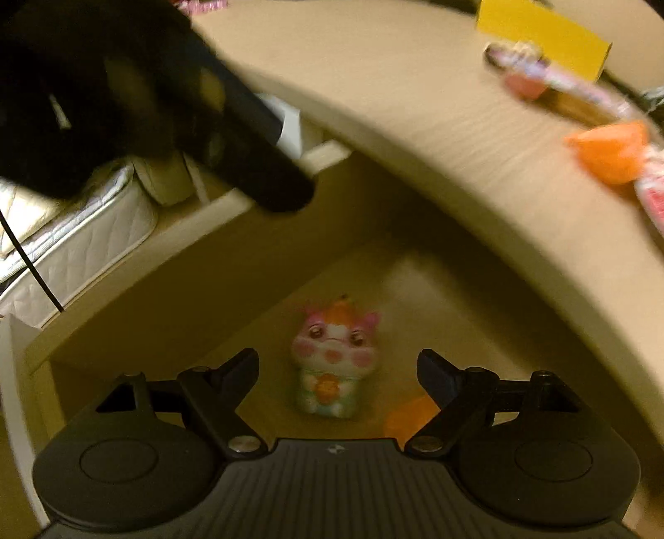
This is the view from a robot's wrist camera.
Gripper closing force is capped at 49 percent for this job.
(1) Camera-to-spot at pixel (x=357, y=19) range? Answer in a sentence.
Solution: The spot at pixel (x=357, y=19) lies at roughly 31 cm from the camera.
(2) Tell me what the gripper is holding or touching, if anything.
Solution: The gripper's jaws are open and do not appear to be holding anything.
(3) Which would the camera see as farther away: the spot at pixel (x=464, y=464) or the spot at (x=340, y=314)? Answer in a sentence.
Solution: Ranking the spot at pixel (x=464, y=464) and the spot at (x=340, y=314) by depth, the farther comes out as the spot at (x=340, y=314).
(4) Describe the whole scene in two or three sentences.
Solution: A dark two-fingered gripper reaches over an open pale wooden drawer that holds a small pink and white animal figure and an orange item. Above the drawer is a curved light wood tabletop with a yellow object and some colorful items on it. A quilted, mattress-like object is visible in the background at the left, and a blurry dark shape fills the top left corner.
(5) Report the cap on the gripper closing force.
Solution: 49 percent
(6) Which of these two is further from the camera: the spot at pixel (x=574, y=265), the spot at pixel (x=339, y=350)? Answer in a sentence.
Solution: Between the spot at pixel (x=574, y=265) and the spot at pixel (x=339, y=350), the more distant from the lens is the spot at pixel (x=339, y=350).
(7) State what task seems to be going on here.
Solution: The gripper seems to be either placing a small toy figure in an open drawer or getting ready to take it out.
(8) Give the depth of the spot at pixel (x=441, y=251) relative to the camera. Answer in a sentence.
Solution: The spot at pixel (x=441, y=251) sits 25 cm from the camera.
